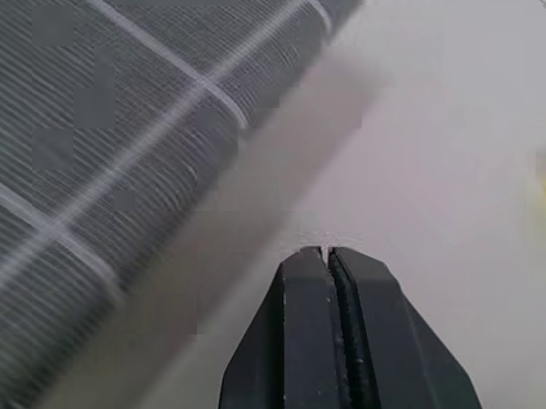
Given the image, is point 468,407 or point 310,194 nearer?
point 468,407

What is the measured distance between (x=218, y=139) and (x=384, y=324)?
46 mm

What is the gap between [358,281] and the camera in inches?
2.86

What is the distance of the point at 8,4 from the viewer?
0.093 meters

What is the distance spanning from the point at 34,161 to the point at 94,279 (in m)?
0.022

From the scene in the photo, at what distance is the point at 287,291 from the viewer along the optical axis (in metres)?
0.072

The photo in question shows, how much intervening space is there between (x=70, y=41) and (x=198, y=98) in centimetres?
2.5

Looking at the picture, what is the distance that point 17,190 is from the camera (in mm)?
78

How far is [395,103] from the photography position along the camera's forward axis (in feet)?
0.504

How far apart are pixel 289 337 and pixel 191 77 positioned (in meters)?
0.055

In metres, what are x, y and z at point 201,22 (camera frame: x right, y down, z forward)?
(-0.014, -0.036, 0.104)

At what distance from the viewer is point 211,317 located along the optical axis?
0.103 m

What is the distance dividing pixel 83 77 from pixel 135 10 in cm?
2.0

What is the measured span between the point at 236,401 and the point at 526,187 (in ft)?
0.423

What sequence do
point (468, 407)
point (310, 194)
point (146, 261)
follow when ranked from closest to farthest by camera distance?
point (468, 407)
point (146, 261)
point (310, 194)

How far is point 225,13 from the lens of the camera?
0.106 m

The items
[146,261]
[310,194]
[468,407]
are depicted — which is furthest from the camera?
[310,194]

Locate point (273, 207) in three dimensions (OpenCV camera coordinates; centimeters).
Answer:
(0.0, 0.1, 12.1)

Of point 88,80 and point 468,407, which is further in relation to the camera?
point 88,80

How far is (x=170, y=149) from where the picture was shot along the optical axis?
88 millimetres

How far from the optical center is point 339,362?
0.211 feet

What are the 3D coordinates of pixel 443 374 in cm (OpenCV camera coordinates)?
(2.1, 2.1, 6.2)
